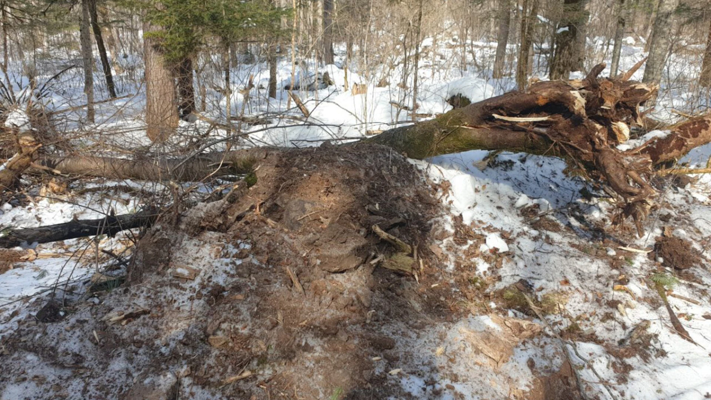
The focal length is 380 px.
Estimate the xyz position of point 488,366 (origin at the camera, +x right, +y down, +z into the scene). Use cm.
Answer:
(85, 106, 243)

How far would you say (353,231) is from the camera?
10.1ft

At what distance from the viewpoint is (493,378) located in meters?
2.36

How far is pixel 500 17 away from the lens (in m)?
10.1

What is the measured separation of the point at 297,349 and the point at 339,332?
0.29m

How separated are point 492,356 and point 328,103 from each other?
19.7 ft

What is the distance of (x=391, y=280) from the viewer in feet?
9.95

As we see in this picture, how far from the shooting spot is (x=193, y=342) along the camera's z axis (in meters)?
2.38

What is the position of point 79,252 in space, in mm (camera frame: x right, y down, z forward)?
(-2611, 496, 3604)

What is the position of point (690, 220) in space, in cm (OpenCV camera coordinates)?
(348, 22, 395)

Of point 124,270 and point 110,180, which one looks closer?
point 124,270

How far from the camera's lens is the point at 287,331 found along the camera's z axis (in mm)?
2477

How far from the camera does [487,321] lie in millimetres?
2787

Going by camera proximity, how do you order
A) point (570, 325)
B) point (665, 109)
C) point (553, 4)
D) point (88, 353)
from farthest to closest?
point (553, 4)
point (665, 109)
point (570, 325)
point (88, 353)

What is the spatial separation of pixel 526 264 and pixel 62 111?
17.3 feet

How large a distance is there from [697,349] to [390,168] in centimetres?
281

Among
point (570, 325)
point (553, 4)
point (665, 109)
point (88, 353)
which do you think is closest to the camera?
point (88, 353)

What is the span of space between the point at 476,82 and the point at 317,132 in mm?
3406

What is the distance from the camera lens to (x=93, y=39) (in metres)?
20.8

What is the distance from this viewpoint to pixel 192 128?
541 cm

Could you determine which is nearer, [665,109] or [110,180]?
[110,180]

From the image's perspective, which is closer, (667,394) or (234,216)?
(667,394)

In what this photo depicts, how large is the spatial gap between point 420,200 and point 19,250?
12.8ft
